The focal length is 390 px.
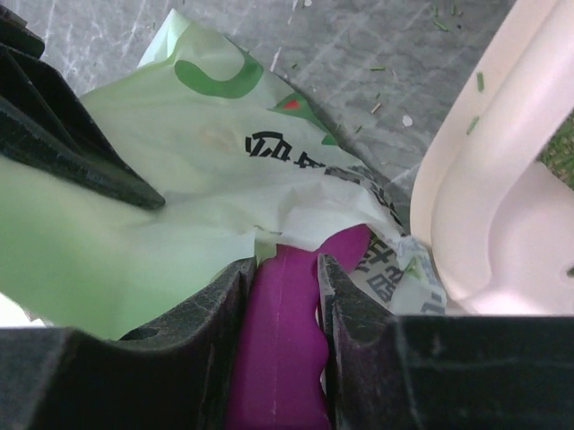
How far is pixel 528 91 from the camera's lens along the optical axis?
4.55 inches

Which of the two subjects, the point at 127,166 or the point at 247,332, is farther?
the point at 127,166

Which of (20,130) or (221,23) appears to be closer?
(20,130)

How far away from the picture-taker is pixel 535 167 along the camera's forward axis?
0.140 meters

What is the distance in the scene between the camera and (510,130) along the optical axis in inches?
4.83

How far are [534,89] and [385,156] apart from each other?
0.153 metres

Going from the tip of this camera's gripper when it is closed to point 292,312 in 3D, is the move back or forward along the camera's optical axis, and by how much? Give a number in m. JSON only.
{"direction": "back", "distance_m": 0.041}

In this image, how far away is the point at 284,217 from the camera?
0.160 m

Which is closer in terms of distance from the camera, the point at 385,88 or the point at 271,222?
the point at 271,222

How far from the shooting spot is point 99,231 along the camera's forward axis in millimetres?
141

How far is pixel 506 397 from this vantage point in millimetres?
29

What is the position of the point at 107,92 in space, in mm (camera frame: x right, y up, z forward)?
(-91, 62, 200)

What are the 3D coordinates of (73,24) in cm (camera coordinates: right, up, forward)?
(-25.6, 22.9, 47.4)

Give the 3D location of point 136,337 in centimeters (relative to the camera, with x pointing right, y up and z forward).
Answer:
(-2.8, -2.3, 7.4)

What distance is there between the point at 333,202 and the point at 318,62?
0.147m

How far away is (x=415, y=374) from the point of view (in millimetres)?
32

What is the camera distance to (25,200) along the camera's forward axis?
12.8 cm

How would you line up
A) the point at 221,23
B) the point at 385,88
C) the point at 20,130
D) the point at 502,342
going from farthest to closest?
the point at 221,23 > the point at 385,88 > the point at 20,130 > the point at 502,342

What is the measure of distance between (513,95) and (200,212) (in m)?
0.121

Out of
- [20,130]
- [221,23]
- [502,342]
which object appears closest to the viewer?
[502,342]

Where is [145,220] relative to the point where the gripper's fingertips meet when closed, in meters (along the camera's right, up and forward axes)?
(-0.058, 0.016, 0.009)

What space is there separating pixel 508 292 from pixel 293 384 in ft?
0.344

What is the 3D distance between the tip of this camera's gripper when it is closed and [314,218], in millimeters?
24

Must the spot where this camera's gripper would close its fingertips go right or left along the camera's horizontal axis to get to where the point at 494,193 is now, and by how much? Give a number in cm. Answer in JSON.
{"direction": "right", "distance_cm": 7.1}

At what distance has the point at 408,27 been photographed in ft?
0.766

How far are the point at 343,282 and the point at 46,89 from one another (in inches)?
5.90

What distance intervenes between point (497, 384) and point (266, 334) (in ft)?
0.248
